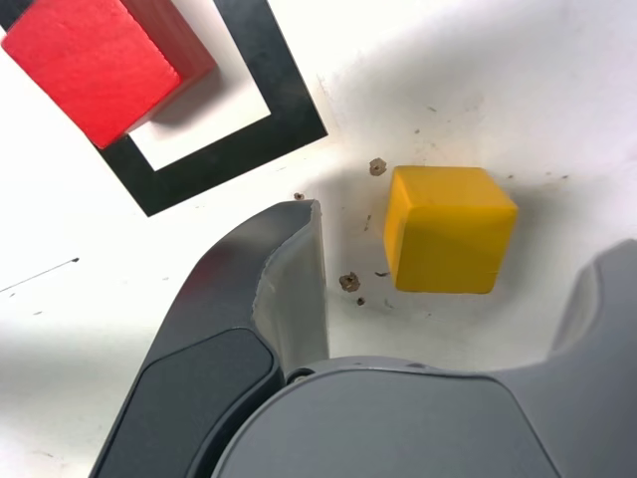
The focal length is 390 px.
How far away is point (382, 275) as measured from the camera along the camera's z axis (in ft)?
0.668

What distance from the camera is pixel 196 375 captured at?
67mm

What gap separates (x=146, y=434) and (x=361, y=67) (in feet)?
0.465

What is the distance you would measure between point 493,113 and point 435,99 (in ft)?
0.082

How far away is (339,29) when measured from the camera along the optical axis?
146 mm

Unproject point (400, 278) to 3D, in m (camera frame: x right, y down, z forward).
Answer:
(0.033, 0.015, 0.149)

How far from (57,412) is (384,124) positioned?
29.8cm

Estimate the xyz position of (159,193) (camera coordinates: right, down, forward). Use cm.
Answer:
(-7.4, -2.2, 18.4)

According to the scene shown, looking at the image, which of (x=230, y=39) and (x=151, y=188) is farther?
(x=151, y=188)

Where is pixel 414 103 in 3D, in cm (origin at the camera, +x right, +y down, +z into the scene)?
(4.0, -5.6, 15.8)

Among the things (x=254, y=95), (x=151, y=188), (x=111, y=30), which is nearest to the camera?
(x=111, y=30)

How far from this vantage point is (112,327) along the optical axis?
23.0cm

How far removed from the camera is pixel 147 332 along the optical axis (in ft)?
0.759

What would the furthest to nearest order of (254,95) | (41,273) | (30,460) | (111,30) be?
(30,460), (41,273), (254,95), (111,30)

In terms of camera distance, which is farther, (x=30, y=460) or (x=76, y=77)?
(x=30, y=460)

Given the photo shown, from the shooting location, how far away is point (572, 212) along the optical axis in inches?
7.12

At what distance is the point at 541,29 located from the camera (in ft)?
0.469

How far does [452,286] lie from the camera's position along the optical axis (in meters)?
0.150

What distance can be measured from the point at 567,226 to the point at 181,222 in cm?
18.7

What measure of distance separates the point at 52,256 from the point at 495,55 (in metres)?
0.231

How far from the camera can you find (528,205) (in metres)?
0.180

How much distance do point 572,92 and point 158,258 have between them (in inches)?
8.01

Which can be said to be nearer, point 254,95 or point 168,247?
point 254,95
